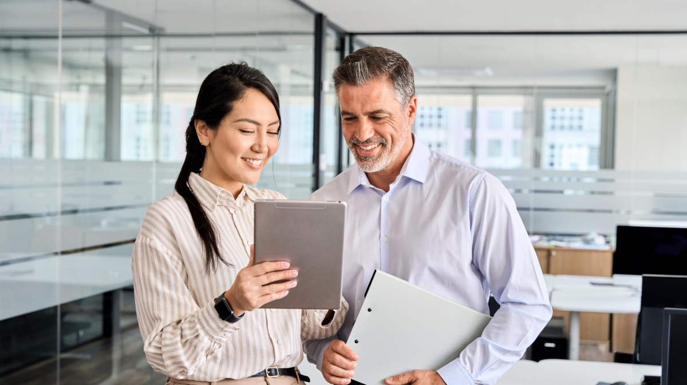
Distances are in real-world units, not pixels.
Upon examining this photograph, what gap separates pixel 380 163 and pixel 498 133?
5453 mm

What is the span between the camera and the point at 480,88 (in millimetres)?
7012

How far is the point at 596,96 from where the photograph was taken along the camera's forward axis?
673 centimetres

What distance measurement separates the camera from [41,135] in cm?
261

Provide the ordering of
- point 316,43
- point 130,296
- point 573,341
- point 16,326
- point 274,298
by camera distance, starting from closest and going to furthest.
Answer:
1. point 274,298
2. point 16,326
3. point 130,296
4. point 573,341
5. point 316,43

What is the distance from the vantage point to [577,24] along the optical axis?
6445 mm

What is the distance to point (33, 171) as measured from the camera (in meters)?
2.59

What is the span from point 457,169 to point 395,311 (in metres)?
0.42

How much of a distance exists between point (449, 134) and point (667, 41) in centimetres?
230

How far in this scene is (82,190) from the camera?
2.88 metres

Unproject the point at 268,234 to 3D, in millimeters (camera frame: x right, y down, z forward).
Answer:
(-152, 85, 1354)

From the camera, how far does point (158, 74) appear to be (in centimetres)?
338

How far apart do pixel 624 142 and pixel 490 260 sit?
5577 millimetres

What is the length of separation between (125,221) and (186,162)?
1712 mm

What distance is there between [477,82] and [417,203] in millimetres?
5482

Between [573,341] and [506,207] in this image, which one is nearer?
[506,207]

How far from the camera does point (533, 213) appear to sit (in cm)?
689

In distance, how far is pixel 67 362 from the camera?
2.91 metres

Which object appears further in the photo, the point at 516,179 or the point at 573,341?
the point at 516,179

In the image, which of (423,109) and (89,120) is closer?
(89,120)

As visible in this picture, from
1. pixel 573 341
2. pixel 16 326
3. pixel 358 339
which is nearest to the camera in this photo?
pixel 358 339

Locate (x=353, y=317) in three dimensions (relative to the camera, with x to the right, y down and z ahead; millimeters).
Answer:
(27, 337, 1810)

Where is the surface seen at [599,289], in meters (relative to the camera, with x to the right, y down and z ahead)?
(1.87, 0.71, 4.93)
